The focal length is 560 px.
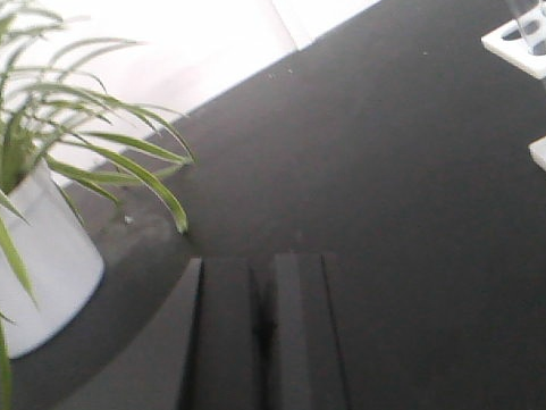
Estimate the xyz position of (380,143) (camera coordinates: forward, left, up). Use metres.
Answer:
(0.501, -0.097, 0.055)

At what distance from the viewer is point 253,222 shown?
0.509 m

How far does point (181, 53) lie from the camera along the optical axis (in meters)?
0.851

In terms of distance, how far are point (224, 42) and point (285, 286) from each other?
2.601ft

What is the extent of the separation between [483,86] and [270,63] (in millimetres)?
440

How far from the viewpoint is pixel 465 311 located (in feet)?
1.035

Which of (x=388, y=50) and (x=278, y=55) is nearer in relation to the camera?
(x=388, y=50)

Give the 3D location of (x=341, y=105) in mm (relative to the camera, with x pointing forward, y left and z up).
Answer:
(612, -75, 110)

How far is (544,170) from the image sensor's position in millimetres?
369

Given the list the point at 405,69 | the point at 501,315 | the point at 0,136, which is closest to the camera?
the point at 501,315

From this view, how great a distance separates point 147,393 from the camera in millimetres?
77

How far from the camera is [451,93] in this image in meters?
0.506

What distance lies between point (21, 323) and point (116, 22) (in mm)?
482

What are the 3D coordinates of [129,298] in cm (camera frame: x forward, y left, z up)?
(51.9, 13.0, -8.4)

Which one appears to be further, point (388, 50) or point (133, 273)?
point (388, 50)

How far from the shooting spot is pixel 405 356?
1.030 ft

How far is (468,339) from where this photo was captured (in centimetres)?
30.2

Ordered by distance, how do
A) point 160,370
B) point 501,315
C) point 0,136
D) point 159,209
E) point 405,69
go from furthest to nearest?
1. point 159,209
2. point 405,69
3. point 0,136
4. point 501,315
5. point 160,370

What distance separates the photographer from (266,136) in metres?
0.650

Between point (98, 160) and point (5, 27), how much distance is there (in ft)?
1.553

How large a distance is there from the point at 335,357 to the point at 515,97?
1.377 ft

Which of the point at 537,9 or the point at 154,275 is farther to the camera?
the point at 154,275
